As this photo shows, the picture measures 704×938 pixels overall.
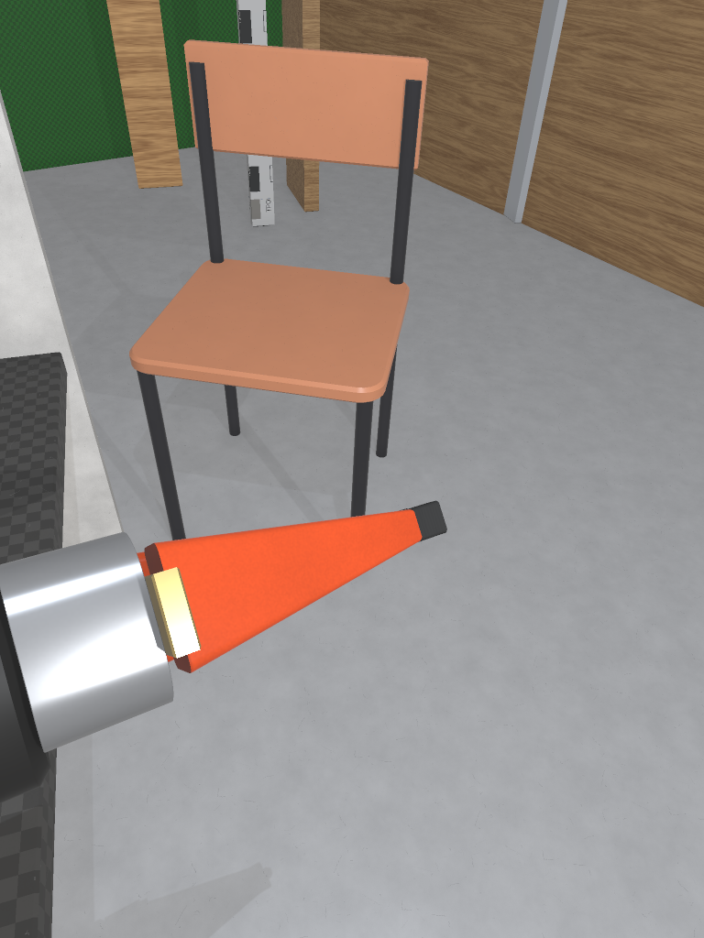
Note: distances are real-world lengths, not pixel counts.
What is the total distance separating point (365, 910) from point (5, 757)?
949mm

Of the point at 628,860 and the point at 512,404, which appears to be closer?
the point at 628,860

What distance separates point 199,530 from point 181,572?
1.303m

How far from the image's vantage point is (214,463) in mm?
1592

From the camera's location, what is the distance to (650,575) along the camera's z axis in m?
1.375

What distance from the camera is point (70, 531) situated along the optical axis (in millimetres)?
892

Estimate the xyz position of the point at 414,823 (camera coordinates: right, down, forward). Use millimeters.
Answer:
(95, 536, 991)

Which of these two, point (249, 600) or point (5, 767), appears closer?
point (5, 767)

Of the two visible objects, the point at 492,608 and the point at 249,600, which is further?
the point at 492,608

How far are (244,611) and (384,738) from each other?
1.015 meters

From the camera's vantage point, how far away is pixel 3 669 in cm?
13.3

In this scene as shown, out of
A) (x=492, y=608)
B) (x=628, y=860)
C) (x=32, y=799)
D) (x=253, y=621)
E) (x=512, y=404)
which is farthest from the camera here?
(x=512, y=404)

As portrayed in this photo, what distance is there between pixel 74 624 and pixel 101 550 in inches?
0.66

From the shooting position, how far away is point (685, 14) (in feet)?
6.661

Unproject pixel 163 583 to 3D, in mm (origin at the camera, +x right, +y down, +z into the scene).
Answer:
(-40, 24, 138)

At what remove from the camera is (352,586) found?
1.324 m

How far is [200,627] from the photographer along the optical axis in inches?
6.20

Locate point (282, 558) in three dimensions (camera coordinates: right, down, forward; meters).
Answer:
(-0.018, 0.024, 0.174)

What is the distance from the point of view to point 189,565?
159mm

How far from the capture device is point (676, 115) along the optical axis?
2.159m

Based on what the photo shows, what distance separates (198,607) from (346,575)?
0.044 m

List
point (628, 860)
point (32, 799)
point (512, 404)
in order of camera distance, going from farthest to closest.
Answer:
point (512, 404)
point (628, 860)
point (32, 799)

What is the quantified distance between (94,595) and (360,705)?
3.494ft
